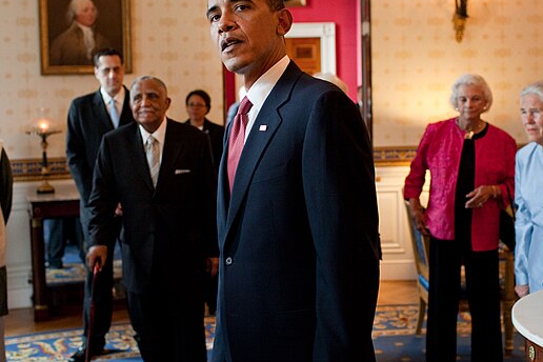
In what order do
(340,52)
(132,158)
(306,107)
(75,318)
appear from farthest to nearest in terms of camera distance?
(340,52) → (75,318) → (132,158) → (306,107)

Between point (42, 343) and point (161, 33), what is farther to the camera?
point (161, 33)

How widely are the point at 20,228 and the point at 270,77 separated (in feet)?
15.8

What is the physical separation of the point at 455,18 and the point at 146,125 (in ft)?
12.6

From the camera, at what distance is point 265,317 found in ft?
5.80

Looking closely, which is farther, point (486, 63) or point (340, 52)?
point (340, 52)

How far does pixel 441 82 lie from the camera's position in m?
6.69

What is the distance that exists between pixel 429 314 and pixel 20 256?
3.53m

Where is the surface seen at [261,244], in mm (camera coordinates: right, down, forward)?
(-23, 146, 1750)

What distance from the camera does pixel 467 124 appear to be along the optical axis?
407cm

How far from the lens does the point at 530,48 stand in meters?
6.70

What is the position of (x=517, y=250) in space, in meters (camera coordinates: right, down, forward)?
(1.06, 0.30, 3.30)

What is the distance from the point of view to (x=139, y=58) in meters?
6.26

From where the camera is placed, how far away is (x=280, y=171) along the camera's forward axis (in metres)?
1.72

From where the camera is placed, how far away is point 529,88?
3.21 meters

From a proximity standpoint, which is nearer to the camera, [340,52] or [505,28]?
[505,28]

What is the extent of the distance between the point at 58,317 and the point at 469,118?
11.3 ft

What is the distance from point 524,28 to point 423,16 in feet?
2.99

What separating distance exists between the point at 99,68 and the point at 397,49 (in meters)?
2.86

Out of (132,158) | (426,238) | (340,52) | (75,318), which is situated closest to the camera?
(132,158)

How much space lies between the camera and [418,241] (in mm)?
4818

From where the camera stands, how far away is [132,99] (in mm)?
3708

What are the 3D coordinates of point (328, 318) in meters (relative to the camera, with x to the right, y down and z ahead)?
(0.12, 0.30, 1.66)
